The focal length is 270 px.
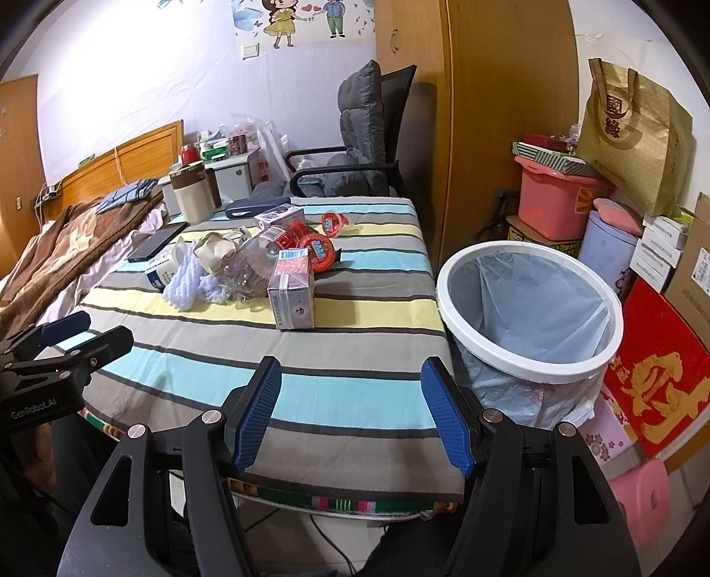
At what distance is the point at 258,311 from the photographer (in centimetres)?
28.2

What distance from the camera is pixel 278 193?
0.816m

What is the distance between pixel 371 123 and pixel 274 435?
66.2 centimetres

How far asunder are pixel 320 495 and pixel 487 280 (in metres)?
0.347

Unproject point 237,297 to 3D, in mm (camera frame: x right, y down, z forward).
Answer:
(-126, 4, 295)

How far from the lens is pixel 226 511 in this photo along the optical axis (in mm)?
41

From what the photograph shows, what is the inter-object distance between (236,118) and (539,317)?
1.375 m

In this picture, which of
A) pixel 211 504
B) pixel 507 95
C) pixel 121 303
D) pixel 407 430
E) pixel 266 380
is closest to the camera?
pixel 211 504

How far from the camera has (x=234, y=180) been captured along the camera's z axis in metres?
0.894

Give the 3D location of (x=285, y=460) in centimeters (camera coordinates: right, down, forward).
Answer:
(-4.1, 11.1, 15.4)

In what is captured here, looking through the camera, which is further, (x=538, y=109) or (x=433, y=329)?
(x=538, y=109)

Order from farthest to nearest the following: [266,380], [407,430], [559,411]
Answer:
[559,411] > [407,430] > [266,380]

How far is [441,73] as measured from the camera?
507mm

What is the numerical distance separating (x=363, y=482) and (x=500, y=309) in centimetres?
34.2

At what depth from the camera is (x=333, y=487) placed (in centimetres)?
13.8

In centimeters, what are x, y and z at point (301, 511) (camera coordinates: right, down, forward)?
(-3.0, 13.8, 13.1)

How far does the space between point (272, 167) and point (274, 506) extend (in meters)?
1.276

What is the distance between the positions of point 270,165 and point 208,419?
127.8cm

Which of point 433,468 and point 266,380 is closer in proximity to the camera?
point 266,380

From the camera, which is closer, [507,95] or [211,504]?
[211,504]

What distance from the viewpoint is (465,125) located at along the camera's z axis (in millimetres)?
579

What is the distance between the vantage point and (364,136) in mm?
609

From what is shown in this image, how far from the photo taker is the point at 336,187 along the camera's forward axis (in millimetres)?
671
